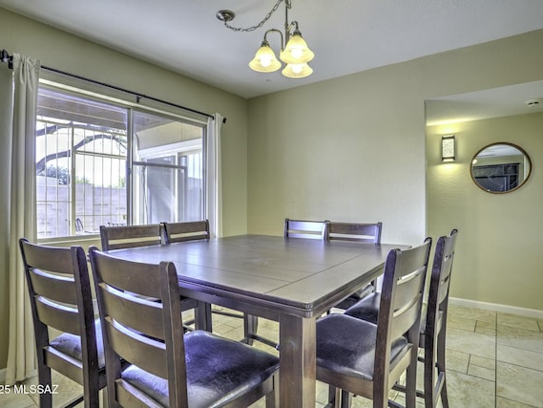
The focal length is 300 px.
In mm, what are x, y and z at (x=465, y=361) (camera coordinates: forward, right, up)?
(2186, 1419, -1153)

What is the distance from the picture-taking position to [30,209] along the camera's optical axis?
2.14 meters

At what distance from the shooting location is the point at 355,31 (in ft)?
7.87

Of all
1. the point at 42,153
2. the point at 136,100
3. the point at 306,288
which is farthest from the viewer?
the point at 136,100

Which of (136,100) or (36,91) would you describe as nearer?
(36,91)

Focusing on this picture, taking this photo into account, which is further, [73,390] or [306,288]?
[73,390]

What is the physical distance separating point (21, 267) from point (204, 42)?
2.17 meters

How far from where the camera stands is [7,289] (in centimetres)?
214

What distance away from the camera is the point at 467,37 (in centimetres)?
247

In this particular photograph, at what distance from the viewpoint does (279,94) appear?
382cm

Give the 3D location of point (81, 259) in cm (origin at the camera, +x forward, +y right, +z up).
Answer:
(108, -66, -19)

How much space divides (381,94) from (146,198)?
259cm

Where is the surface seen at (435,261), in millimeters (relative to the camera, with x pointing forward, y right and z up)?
(1259, 691, -241)

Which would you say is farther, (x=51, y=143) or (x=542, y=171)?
(x=542, y=171)

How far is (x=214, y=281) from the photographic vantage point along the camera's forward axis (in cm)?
108

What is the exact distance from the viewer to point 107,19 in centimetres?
227

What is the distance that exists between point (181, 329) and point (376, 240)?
5.12 ft

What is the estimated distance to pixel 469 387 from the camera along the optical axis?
1875 millimetres

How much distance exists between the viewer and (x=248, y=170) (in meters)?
4.14

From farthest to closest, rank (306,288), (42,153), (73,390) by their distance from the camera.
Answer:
(42,153) > (73,390) > (306,288)

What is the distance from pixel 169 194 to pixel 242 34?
1.75 meters

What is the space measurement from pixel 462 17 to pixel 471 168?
1.68 metres

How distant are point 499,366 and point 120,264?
8.48ft
